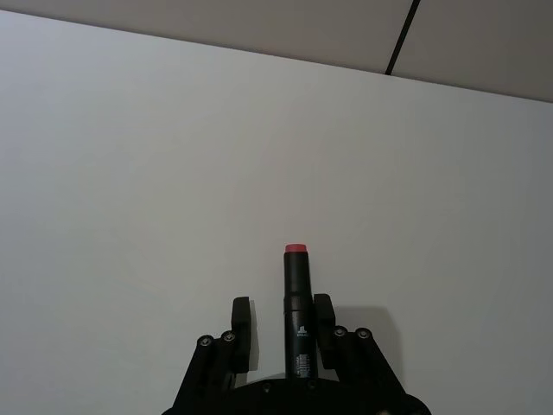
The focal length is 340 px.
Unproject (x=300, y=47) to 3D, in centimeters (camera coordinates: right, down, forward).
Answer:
(2.0, -12.9, 27.2)

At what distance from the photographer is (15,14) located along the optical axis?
0.943 feet

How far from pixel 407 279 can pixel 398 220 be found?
0.136 feet

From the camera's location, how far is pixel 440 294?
207 millimetres

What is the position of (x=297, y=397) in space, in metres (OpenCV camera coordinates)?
(0.007, 0.059, 0.106)

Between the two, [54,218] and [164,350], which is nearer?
[164,350]

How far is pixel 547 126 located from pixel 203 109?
0.265 metres

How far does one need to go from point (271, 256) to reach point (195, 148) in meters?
0.098

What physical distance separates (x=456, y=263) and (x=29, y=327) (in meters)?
0.253

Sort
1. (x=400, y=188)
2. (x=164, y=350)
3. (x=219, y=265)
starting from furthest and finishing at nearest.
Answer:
(x=400, y=188)
(x=219, y=265)
(x=164, y=350)

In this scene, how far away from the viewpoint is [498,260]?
22.1cm

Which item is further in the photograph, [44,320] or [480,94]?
[480,94]

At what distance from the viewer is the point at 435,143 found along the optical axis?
0.253m

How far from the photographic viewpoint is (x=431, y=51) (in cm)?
25.3

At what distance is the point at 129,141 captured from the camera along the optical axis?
246 mm

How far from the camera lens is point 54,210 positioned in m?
0.218

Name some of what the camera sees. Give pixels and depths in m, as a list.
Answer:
- red-capped pen [296, 303]: 0.167 m

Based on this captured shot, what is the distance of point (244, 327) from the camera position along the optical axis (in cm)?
15.6
